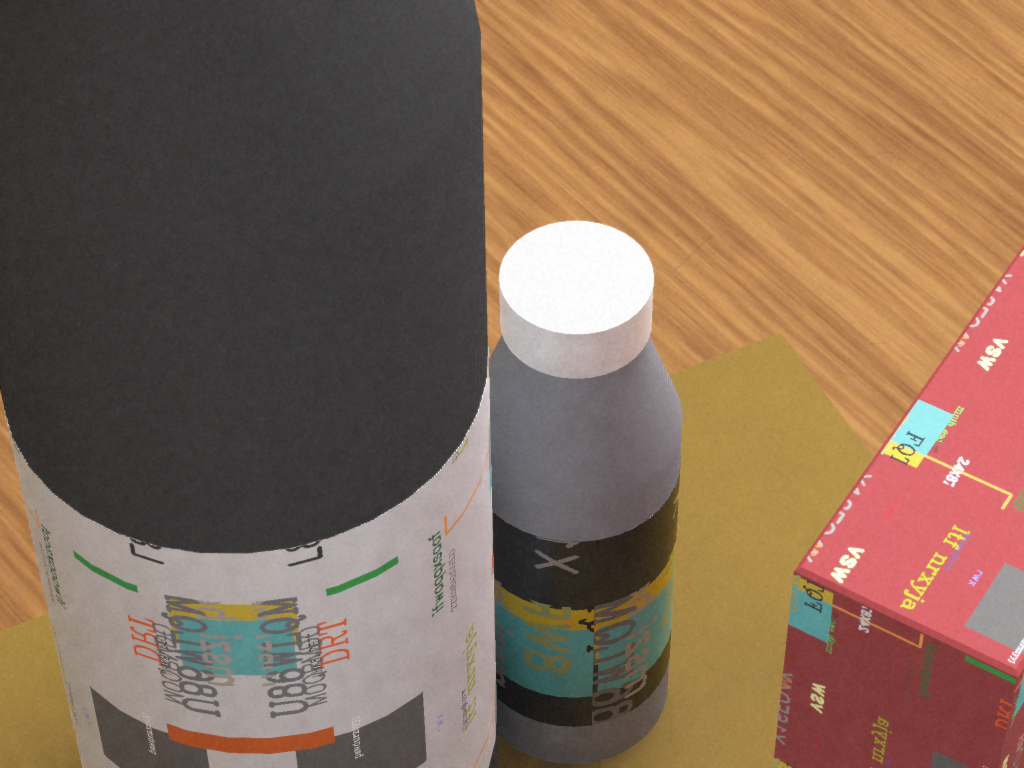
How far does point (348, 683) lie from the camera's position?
0.53m

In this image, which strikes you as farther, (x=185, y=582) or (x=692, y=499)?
(x=692, y=499)

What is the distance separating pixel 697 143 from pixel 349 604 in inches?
45.14

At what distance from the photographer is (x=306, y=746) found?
541mm

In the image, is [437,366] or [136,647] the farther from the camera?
[136,647]

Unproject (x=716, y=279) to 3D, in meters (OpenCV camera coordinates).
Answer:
(0.111, -0.057, 1.570)

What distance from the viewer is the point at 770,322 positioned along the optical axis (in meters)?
1.55

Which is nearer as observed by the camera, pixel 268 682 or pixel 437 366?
pixel 437 366

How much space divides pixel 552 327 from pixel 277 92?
133 mm

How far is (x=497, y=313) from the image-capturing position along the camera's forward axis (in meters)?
1.55

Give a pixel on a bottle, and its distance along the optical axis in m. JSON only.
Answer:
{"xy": [581, 496], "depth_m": 0.578}

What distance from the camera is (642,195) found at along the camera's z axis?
1.61 meters

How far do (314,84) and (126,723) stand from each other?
0.17 m

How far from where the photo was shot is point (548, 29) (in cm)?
170.2

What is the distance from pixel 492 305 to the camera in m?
1.56

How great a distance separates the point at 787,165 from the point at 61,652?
1108 millimetres

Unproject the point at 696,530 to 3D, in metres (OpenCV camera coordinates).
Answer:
(0.044, 0.035, 0.694)

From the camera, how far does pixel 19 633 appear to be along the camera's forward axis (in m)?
0.68
